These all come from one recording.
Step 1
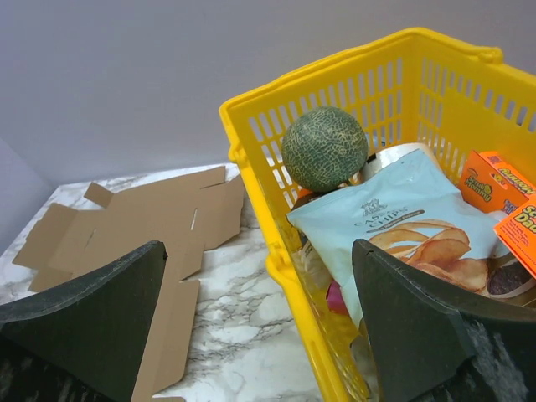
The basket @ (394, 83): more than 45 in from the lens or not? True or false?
false
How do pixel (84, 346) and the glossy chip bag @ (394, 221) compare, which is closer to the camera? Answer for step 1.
pixel (84, 346)
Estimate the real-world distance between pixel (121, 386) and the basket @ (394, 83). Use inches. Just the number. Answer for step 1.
20.8
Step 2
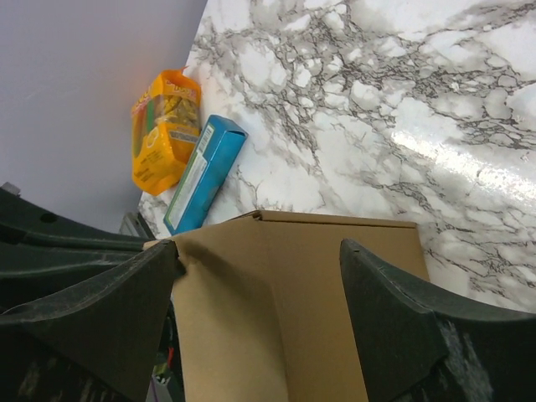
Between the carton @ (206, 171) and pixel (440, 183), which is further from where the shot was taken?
carton @ (206, 171)
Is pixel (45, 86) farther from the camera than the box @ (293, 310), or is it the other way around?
pixel (45, 86)
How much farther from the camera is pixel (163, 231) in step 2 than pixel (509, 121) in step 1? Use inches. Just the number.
9.2
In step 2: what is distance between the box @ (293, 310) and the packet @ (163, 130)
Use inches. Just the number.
15.9
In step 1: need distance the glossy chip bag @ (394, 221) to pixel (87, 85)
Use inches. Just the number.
27.1
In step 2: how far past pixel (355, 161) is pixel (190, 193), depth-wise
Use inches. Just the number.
5.4
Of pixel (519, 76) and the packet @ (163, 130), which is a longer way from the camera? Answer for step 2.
packet @ (163, 130)
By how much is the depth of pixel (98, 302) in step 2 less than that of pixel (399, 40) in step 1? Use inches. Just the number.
15.3
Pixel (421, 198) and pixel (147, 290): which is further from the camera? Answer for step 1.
pixel (421, 198)
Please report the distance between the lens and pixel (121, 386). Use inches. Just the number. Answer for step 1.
4.1
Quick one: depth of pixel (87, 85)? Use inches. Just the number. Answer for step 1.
27.5
